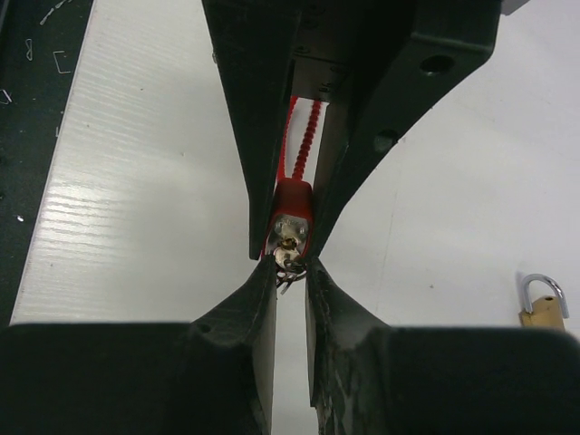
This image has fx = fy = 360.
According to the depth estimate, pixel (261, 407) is 3.0 inches from the camera.
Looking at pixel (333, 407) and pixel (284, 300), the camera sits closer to pixel (333, 407).
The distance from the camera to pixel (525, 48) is 14.2 inches.
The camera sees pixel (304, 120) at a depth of 10.2 inches.
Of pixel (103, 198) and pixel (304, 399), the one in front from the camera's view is pixel (103, 198).
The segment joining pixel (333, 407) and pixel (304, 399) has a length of 8.5 inches.
